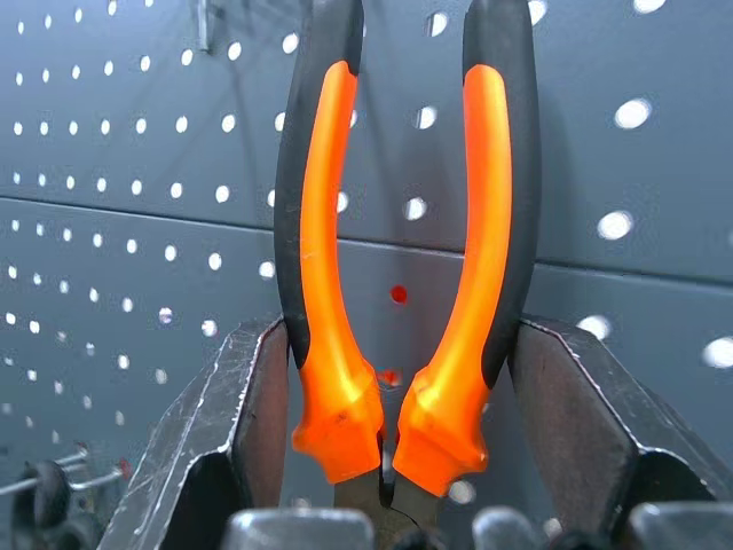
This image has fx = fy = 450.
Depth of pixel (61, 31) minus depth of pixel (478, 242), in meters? Pixel (61, 31) is farther by 0.130 meters.
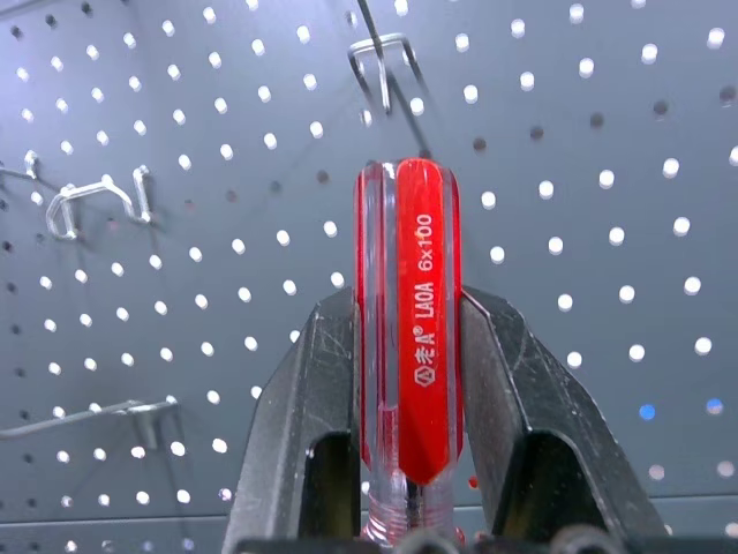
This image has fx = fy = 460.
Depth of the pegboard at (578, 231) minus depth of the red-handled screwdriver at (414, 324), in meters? The pegboard at (578, 231) is farther by 0.100 meters.
